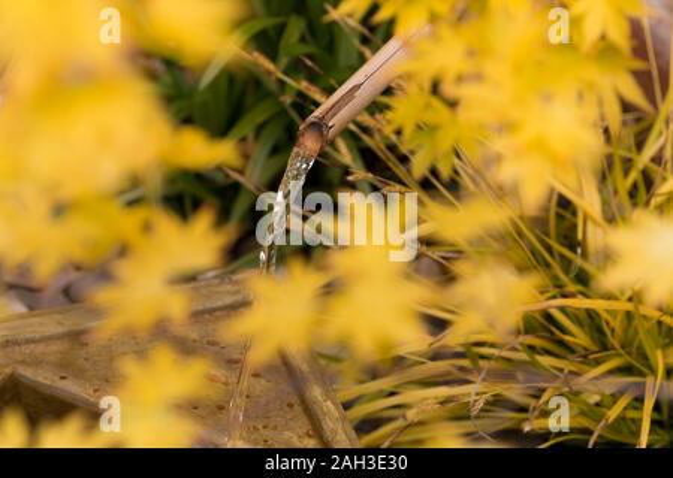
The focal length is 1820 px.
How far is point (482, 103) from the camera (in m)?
2.272
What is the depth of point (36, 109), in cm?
174.9
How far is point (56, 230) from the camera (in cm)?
231.3
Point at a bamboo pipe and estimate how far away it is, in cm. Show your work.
Location: (355, 94)
Opposite edges: (301, 148), (428, 26)
Span in the image = sqrt((428 - 301)^2 + (148 - 26)^2) = 176 px
Physical span: about 20.0 cm
Depth = focal length * physical span / span in the image = 1820 * 20.0 / 176 = 206.8 cm
